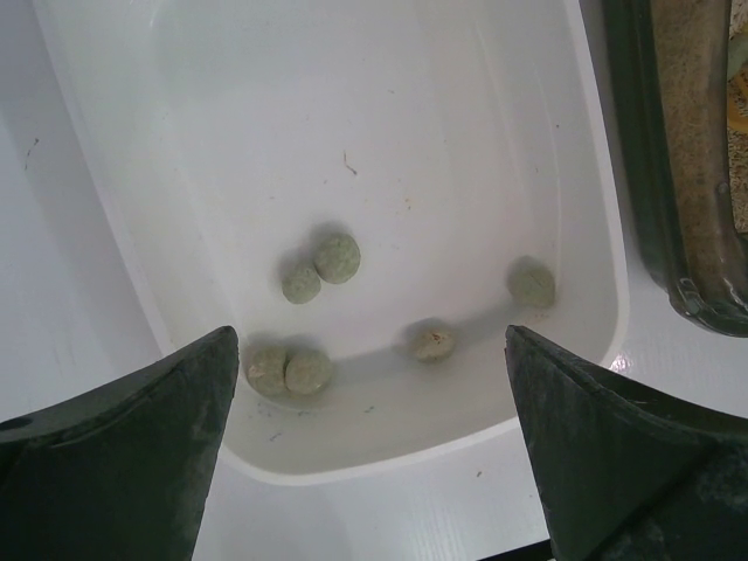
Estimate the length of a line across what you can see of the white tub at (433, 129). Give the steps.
Actual span ~ 27.9 cm
Edges: (121, 251), (609, 162)
Apparent span = sqrt((609 - 121)**2 + (251 - 162)**2) = 496 px
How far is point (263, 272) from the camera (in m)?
0.33
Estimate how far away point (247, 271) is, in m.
0.33
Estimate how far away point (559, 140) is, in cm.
29.2
